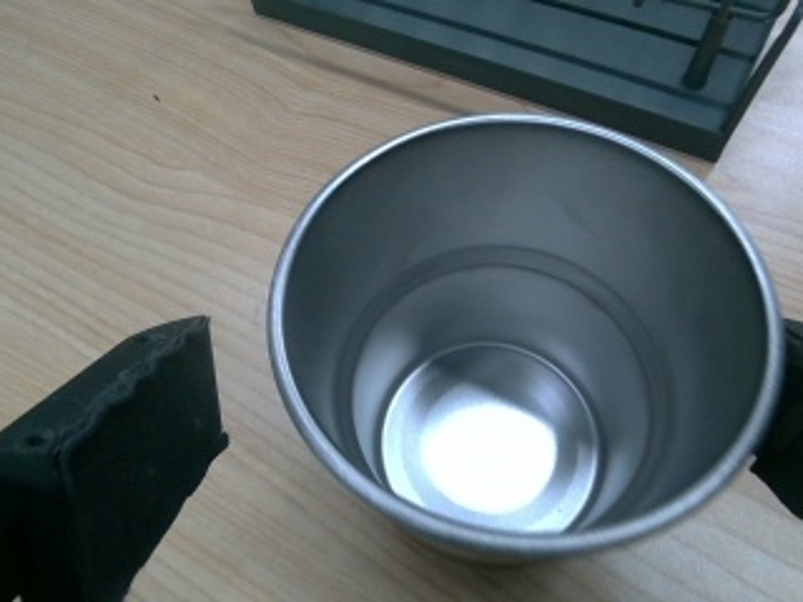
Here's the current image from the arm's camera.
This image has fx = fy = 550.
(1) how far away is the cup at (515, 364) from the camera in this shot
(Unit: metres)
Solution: 0.148 m
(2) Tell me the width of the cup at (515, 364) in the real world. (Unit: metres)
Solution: 0.069 m
